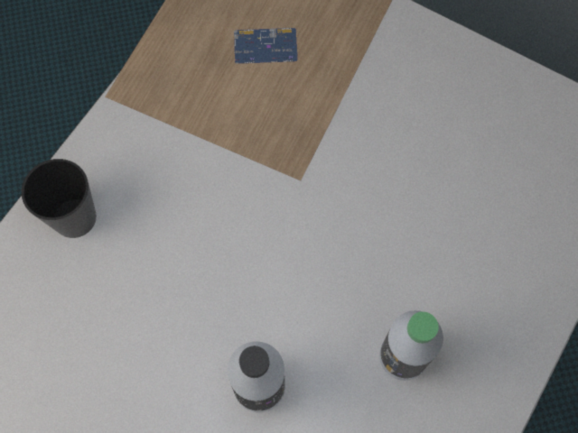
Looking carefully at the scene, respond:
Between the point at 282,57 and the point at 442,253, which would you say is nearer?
the point at 442,253

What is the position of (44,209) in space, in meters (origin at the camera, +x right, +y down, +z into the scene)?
(-0.298, -0.008, 0.981)

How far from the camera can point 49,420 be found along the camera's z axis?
923mm

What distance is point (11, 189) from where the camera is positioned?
5.971 feet

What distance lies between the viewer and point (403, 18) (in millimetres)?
1123

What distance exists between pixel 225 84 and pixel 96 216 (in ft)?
0.82

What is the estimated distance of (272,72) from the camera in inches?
42.92

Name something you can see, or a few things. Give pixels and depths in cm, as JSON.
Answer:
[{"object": "bottle", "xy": [411, 345], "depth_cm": 82.5}]

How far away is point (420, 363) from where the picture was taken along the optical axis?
2.781 ft

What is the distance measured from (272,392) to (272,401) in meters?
0.06

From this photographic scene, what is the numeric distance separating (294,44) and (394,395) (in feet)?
1.61

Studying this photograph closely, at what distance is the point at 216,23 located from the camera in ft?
3.67

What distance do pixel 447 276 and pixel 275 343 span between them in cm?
22.7

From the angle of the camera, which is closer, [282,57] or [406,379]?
[406,379]

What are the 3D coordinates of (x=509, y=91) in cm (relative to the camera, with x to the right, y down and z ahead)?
(29.7, -16.8, 108.1)

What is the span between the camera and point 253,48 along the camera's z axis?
110.3 centimetres

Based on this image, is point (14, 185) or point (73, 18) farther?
point (73, 18)

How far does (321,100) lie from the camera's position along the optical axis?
1.07m
